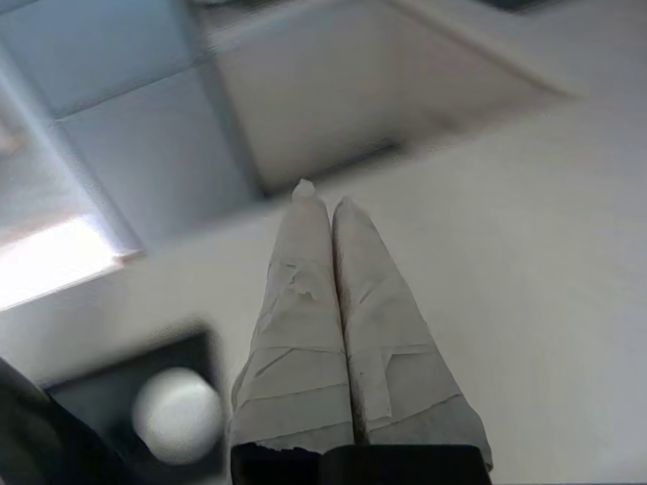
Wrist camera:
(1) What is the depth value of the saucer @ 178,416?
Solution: About 55.0 cm.
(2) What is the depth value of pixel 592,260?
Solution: About 62.5 cm.
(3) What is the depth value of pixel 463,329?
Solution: About 58.4 cm.
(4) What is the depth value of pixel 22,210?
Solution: About 270.8 cm.
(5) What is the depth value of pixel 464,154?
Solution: About 83.6 cm.
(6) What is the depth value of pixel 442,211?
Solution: About 74.2 cm.
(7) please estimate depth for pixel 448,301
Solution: The camera is 61.9 cm from pixel 448,301.
